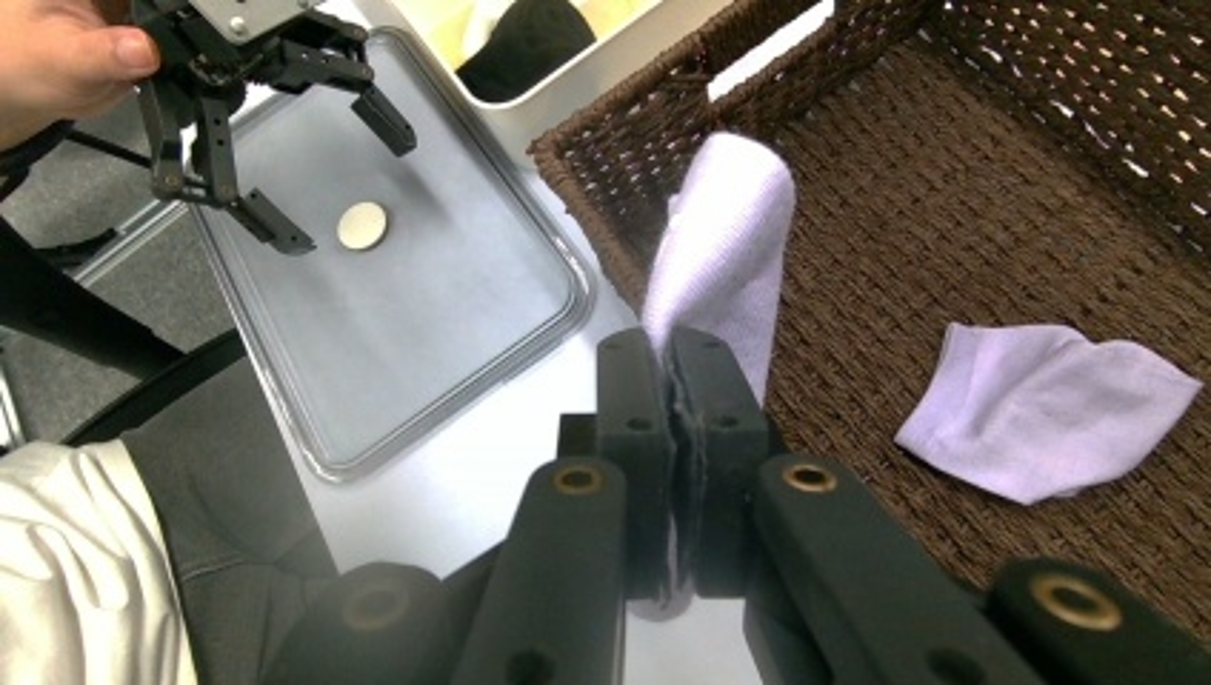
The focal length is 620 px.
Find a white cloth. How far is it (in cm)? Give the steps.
Location: (1049, 406)
Edge pixels: (1008, 498), (1084, 338)
Apparent size = √((1084 − 1008)² + (498 − 338)²) = 177 px
True size ≈ 8.0 cm
Depth = focal length × true size ÷ apparent size = 620 × 8.0 ÷ 177 = 28.0 cm
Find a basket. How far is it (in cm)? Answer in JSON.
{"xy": [986, 132], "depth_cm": 35.4}
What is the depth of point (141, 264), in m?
1.302
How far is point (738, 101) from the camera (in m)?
0.318
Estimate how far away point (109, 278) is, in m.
1.312
